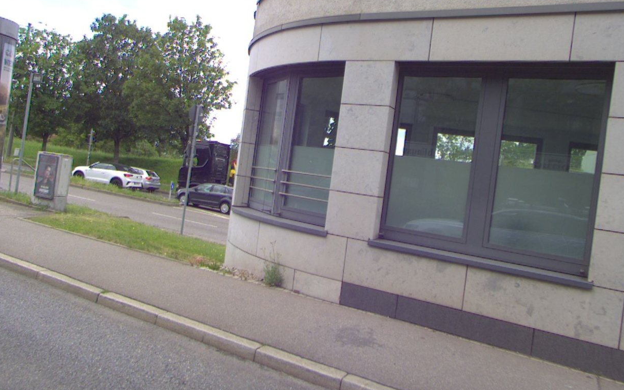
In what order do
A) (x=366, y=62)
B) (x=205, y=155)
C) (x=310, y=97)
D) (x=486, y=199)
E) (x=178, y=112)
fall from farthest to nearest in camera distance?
(x=178, y=112), (x=205, y=155), (x=310, y=97), (x=366, y=62), (x=486, y=199)

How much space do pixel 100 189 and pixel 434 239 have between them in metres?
23.7

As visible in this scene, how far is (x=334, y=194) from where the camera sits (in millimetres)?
6046

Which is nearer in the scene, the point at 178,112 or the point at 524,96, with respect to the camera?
the point at 524,96

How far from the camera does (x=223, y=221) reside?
920 inches

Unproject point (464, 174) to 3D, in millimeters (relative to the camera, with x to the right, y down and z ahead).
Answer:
(1640, -222, 5600)

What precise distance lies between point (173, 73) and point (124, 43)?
14.8 metres

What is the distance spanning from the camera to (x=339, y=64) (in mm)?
6332

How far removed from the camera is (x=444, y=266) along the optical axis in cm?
544

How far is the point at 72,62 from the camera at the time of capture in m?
41.7

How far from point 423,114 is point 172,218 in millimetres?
13913

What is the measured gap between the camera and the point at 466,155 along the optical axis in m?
5.60

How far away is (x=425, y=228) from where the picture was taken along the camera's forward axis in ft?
18.9

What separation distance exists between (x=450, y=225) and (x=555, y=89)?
2698 millimetres

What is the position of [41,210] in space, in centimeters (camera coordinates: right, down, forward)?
(-567, 32, 1031)

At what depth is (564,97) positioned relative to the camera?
7.34m

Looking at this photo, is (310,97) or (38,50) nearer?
(310,97)

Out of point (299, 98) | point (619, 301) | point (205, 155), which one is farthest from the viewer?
point (205, 155)

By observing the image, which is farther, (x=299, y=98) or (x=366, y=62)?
(x=299, y=98)

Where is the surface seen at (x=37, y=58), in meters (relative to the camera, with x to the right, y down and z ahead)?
(-20.09, -9.58, 35.58)

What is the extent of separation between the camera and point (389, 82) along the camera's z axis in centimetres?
580

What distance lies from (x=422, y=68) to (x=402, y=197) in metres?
1.44

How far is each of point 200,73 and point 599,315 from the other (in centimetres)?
3331
